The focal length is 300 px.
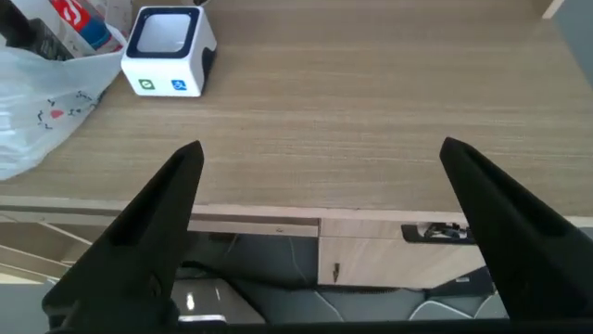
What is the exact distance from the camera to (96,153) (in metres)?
0.38

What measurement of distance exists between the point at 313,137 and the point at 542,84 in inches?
14.36

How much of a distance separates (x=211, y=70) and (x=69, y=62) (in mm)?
177

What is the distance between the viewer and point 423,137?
40.1 cm

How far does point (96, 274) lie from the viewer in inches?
2.67

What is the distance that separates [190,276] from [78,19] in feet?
2.54

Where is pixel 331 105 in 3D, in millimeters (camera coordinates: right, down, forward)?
(50, -84, 427)

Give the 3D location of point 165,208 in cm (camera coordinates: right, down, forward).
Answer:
(-3.8, 1.3, 8.9)

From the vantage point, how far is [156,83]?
1.304 ft

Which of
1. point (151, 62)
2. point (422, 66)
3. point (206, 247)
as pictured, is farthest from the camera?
point (206, 247)

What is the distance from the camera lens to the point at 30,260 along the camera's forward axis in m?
0.87

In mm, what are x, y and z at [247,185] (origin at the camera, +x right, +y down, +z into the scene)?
(-56, 23, 359)

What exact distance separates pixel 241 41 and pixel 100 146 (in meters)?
0.27

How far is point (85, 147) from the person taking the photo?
0.39 meters

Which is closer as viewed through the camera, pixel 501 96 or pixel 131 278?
pixel 131 278

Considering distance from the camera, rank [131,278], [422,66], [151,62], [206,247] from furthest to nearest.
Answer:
[206,247]
[422,66]
[151,62]
[131,278]

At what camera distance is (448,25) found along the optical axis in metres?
0.53

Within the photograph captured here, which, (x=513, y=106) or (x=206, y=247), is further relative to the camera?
(x=206, y=247)

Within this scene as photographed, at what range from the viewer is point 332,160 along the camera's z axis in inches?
14.94

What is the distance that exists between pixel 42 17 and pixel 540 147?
26.17 inches

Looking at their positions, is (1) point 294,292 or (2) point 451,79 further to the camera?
(1) point 294,292

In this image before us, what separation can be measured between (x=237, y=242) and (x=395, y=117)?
0.76 m

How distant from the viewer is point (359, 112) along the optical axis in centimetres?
42.1
